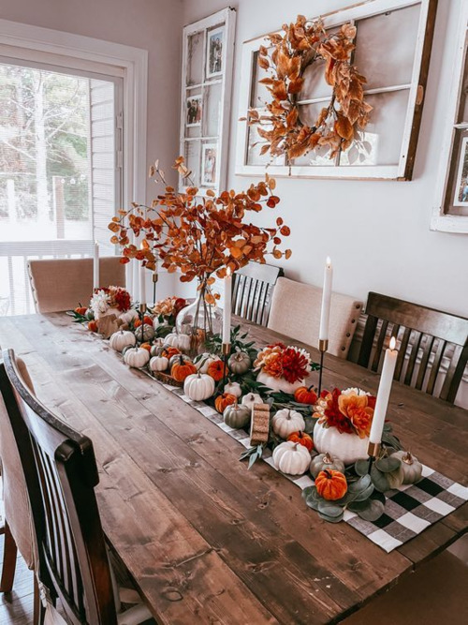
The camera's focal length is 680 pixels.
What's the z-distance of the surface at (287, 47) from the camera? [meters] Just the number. 2.90
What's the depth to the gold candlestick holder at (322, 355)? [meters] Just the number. 1.79
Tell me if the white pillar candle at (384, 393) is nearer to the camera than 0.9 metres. no
